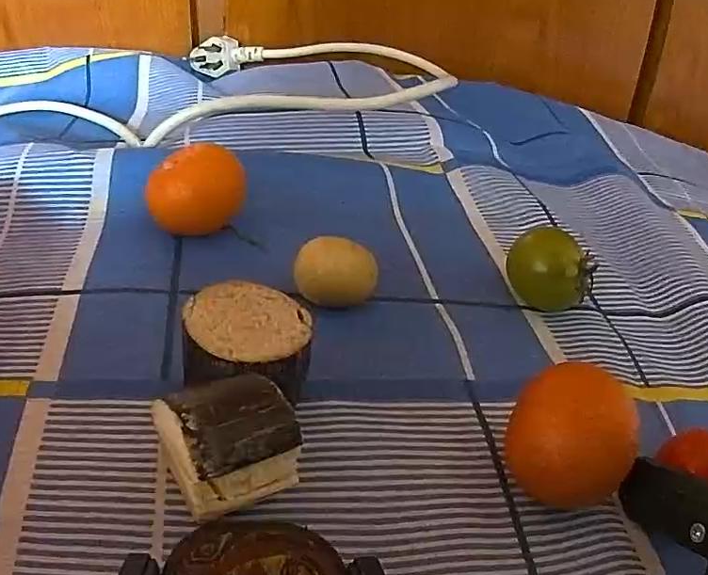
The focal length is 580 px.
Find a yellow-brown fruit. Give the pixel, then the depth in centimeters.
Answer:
(335,272), 19.5 centimeters

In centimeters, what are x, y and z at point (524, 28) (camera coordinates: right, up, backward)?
(14.8, 22.1, -43.8)

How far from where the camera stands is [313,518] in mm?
132

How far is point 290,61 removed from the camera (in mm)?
399

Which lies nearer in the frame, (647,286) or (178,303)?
(178,303)

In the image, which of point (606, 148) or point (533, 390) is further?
point (606, 148)

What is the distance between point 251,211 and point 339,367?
97 millimetres

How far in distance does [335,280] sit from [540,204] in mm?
146

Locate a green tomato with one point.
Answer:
(547, 269)

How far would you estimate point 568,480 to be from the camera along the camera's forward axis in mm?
133

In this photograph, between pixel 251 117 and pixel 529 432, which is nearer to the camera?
pixel 529 432

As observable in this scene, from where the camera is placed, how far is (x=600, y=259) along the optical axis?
0.263 metres

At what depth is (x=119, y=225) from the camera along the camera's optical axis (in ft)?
0.751

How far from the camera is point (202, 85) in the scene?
353 mm

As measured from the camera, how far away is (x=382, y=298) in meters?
0.213

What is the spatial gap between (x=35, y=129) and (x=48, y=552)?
28.0cm

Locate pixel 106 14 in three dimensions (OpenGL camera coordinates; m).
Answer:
(-0.166, 0.211, -0.366)

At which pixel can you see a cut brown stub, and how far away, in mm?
[249, 338], 147 mm

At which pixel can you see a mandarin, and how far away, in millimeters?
(195, 187), 215 millimeters

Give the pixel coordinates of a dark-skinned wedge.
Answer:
(231, 442)

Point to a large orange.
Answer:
(572, 435)

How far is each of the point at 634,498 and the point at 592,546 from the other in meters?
0.020

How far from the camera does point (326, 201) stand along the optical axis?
261 millimetres
